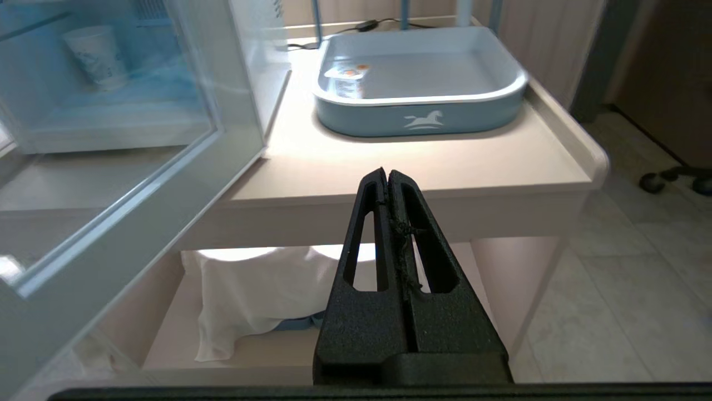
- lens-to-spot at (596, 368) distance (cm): 115
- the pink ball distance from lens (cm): Not visible.
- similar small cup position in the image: (346, 80)
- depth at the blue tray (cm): 53
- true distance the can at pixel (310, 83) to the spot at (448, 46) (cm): No can in view.
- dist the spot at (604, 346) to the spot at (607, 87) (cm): 159
